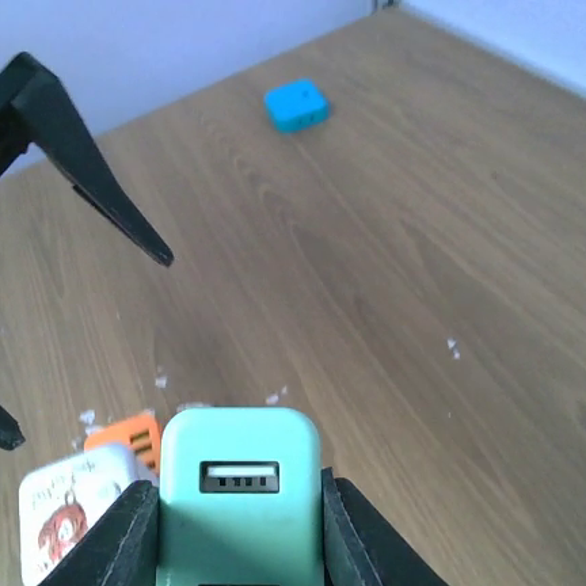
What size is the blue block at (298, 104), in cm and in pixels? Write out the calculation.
Physical size ~ 5.7 cm
Edge pixels: (270, 115), (322, 96)
Size in pixels = sqrt((322 - 270)**2 + (115 - 96)**2) = 55 px
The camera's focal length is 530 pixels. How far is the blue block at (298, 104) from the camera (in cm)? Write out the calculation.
Depth = focal length * physical size / size in pixels = 530 * 5.7 / 55 = 54.9 cm
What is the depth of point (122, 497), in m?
0.081
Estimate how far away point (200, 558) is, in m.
0.074
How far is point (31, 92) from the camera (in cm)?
17.9
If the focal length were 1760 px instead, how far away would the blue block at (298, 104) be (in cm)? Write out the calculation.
Depth = focal length * physical size / size in pixels = 1760 * 5.7 / 55 = 182.4 cm
